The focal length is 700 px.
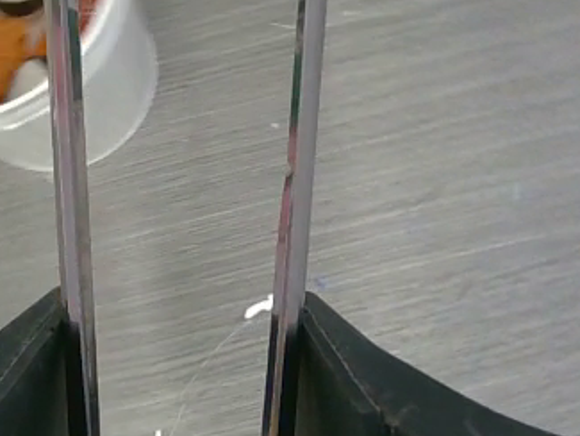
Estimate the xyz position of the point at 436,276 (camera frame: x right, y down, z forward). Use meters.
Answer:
(0.075, 0.030, 0.377)

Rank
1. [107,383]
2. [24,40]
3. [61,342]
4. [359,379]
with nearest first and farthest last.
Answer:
[359,379], [61,342], [24,40], [107,383]

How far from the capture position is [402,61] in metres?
0.382

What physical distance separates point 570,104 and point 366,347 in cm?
32.2

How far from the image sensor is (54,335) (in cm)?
11.4

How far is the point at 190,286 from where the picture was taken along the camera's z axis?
1.185 ft

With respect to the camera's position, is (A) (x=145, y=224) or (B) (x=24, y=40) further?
(A) (x=145, y=224)

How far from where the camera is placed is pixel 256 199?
0.368 m

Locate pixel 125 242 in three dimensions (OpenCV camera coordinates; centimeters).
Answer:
(-8.5, 1.3, 35.8)

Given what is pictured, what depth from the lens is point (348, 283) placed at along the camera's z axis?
372 mm

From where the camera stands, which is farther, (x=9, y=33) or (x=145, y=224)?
(x=145, y=224)

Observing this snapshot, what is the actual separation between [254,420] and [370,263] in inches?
3.98

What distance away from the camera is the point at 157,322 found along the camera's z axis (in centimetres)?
35.8

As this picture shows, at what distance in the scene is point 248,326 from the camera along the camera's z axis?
364 millimetres

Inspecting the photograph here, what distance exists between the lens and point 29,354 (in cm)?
10.0

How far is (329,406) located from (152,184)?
0.898 feet

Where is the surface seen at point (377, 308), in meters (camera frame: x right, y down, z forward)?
(0.044, 0.047, 0.373)

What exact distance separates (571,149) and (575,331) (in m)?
0.095

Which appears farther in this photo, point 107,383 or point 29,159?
point 107,383

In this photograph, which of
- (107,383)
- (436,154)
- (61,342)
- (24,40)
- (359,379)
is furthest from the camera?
(436,154)

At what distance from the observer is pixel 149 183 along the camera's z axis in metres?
0.361

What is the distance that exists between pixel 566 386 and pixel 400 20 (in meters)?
0.210

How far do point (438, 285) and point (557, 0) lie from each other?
0.542 ft
